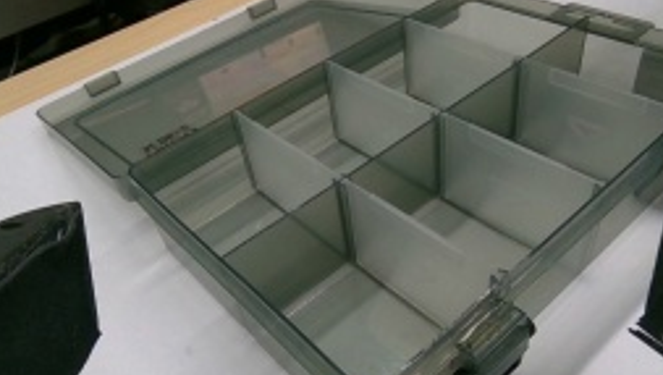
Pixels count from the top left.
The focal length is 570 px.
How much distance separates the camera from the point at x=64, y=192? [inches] 10.7 in.
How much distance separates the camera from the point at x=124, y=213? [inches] 10.0 in.
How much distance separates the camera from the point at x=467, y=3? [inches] 11.5 in.
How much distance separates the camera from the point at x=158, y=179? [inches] 8.5 in.
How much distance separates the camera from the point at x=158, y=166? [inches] 8.4 in.
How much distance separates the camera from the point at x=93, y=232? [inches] 9.7 in.
